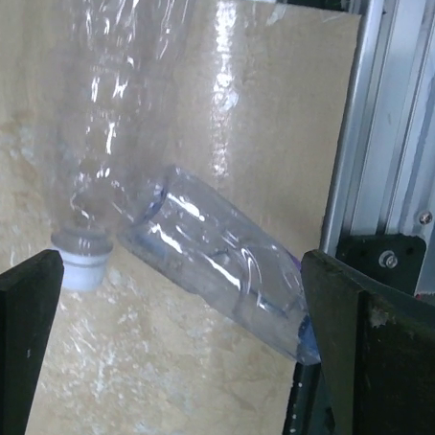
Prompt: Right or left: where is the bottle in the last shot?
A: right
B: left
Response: B

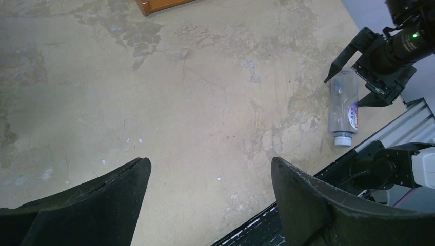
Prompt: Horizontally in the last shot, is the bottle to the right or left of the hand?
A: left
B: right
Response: B

